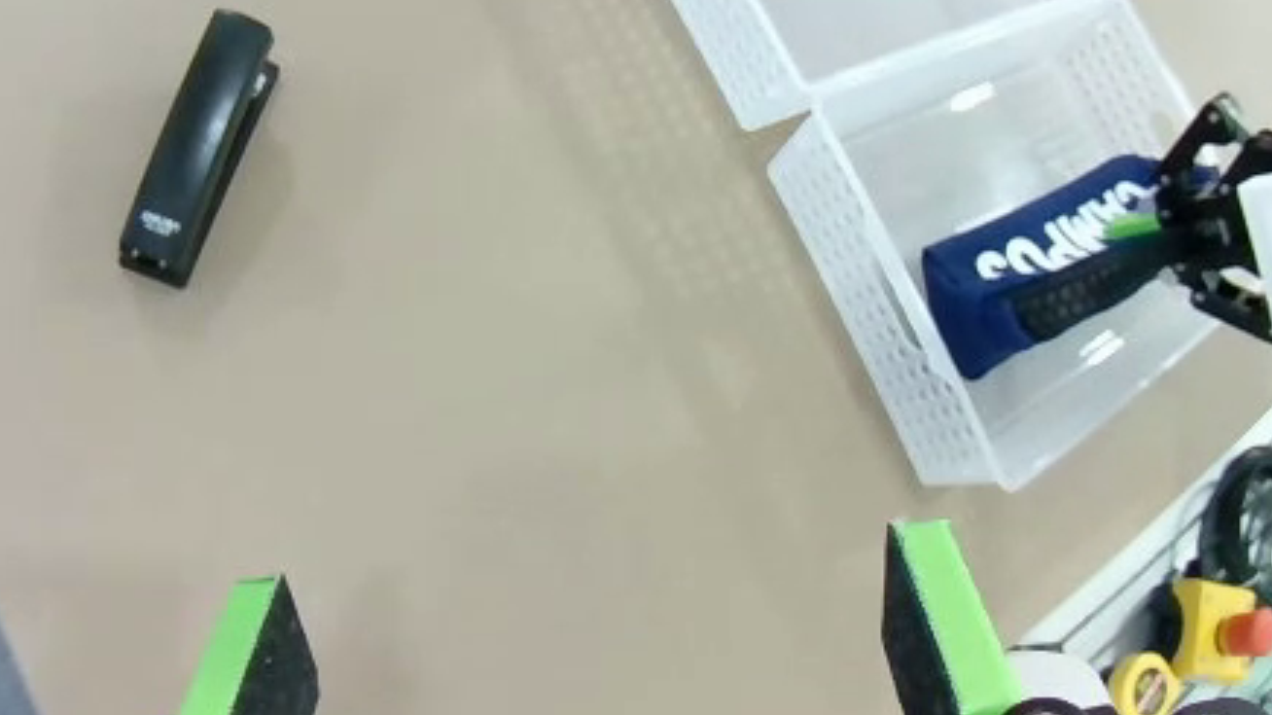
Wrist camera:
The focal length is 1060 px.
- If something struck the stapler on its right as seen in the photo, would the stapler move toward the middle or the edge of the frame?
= the edge
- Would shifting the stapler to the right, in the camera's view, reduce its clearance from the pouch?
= yes
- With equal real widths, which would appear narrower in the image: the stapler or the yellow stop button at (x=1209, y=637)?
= the yellow stop button
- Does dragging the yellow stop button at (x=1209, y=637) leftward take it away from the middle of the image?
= no
